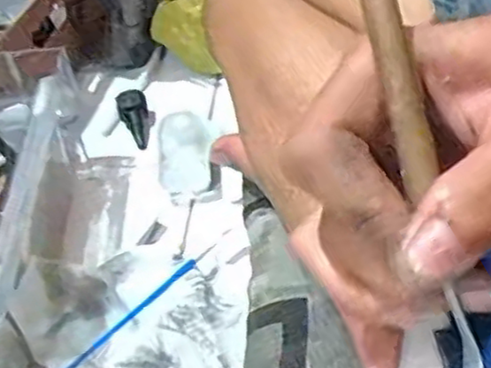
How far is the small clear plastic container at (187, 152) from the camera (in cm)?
56.1
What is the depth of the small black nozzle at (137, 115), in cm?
59.8
